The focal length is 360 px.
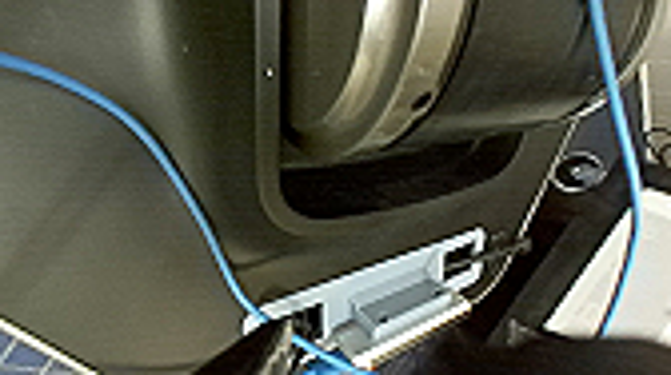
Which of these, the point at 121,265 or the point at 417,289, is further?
the point at 417,289

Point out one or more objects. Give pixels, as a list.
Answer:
- blue cable (177, 185)

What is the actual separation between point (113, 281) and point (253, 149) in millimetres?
83

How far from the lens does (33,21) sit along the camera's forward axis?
11.9 centimetres

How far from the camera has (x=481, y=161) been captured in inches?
10.50

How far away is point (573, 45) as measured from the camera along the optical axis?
0.139 metres

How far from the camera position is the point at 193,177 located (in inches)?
6.19

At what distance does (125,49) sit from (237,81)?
0.042 metres

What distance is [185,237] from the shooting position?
0.543 ft

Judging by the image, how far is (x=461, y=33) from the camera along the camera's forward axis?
4.13 inches

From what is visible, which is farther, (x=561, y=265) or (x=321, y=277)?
(x=561, y=265)

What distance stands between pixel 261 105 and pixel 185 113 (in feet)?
0.113

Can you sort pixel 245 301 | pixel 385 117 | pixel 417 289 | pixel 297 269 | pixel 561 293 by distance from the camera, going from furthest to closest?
pixel 561 293, pixel 417 289, pixel 297 269, pixel 245 301, pixel 385 117

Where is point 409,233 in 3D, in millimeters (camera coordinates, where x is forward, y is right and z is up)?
(251, 55, -25)

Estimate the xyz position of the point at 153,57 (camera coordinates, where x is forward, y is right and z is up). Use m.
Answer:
(0.139, -0.069, 0.055)

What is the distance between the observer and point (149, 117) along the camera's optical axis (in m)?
0.144

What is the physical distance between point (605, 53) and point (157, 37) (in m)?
0.174

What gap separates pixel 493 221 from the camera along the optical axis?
31.0 centimetres
